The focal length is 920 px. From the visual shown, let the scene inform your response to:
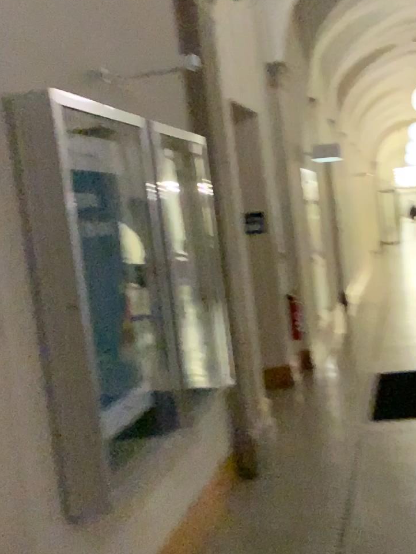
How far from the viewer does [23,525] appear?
2729mm

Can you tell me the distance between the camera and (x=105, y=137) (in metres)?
3.88

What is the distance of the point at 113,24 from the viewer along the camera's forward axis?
4.48 m

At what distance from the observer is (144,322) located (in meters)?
4.18

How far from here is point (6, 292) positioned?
2973mm

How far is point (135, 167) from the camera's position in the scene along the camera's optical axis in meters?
4.18

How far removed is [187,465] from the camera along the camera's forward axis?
4.89m

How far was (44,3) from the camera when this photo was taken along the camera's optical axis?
11.9 feet

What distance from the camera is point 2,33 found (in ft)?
10.4

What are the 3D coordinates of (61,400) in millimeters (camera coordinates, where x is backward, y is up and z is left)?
(-3156, -425, 500)

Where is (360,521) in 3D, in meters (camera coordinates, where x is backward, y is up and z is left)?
(-4.78, -1.29, -0.80)
